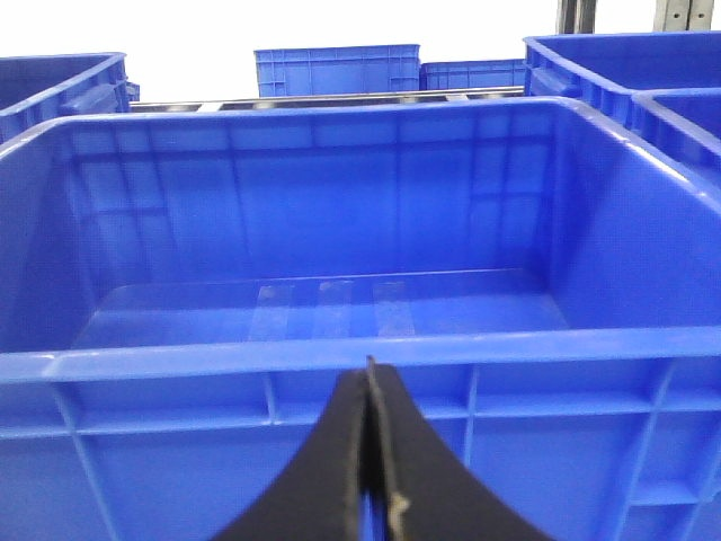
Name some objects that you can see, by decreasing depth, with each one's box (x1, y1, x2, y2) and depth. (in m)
- blue plastic bin: [420, 59, 525, 90], 1.393 m
- blue plastic bin: [255, 45, 420, 97], 1.210 m
- blue plastic bin: [0, 53, 128, 143], 0.706 m
- blue plastic bin: [525, 32, 721, 127], 0.704 m
- blue plastic bin: [0, 98, 721, 541], 0.481 m
- blue plastic bin: [633, 89, 721, 189], 0.369 m

